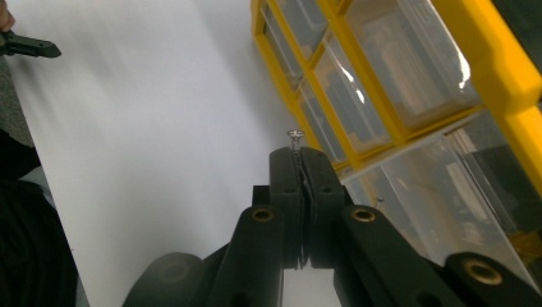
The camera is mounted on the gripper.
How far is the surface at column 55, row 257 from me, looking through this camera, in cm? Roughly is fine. Roughly 43 cm.
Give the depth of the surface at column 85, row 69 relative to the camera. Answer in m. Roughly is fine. Depth: 0.42 m.
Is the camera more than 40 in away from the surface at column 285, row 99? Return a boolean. false
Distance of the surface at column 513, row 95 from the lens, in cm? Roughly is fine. The surface at column 513, row 95 sits about 13 cm away.
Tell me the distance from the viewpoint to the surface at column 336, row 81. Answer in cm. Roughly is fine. That's 28 cm.
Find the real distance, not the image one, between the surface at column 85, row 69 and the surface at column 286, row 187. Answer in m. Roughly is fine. I'd say 0.47 m.
